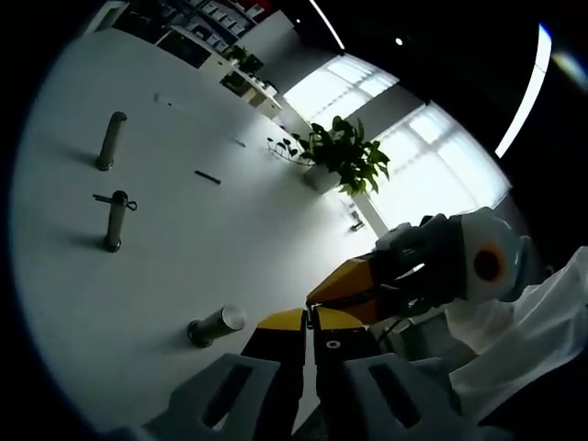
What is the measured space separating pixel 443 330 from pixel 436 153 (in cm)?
215.4

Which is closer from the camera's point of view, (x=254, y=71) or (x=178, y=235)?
(x=178, y=235)

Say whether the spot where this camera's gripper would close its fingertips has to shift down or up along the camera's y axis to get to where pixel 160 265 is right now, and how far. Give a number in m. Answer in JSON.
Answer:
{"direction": "up", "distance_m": 0.019}

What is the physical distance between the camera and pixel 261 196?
40.7 centimetres

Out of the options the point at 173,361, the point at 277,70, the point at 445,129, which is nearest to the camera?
the point at 173,361

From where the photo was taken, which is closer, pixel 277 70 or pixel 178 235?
pixel 178 235

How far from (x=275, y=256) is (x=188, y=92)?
0.538 m

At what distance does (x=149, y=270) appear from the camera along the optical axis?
13.3 cm

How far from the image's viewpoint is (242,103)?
0.804 meters

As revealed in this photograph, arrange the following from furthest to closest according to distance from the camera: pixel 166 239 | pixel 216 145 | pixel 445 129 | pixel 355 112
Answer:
pixel 355 112 > pixel 445 129 > pixel 216 145 > pixel 166 239

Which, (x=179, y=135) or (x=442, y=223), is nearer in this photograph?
(x=442, y=223)

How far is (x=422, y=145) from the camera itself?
2170mm

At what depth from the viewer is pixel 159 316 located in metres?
0.117

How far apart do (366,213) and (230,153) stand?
7.288 ft

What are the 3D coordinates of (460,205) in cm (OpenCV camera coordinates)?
(193.5, -23.7, 186.4)

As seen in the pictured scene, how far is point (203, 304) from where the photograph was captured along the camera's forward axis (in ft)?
0.537

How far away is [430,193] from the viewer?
208.3 centimetres

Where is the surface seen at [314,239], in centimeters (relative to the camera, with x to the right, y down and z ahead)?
(2.2, 3.9, 50.4)

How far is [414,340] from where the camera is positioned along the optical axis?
1.451 m

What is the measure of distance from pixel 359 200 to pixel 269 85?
2.792 m

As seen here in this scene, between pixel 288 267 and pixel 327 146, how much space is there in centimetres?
59.2

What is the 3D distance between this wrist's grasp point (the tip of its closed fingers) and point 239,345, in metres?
0.110

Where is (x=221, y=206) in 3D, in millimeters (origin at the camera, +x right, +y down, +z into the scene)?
(-130, -28, 280)

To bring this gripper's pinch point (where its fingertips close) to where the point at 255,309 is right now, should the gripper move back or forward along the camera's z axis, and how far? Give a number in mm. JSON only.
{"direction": "forward", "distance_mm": 101}

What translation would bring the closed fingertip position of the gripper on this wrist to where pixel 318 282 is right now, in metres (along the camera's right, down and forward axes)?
(0.021, 0.059, 0.266)

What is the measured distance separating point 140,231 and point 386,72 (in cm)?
391.8

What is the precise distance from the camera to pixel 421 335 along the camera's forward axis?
1.439 meters
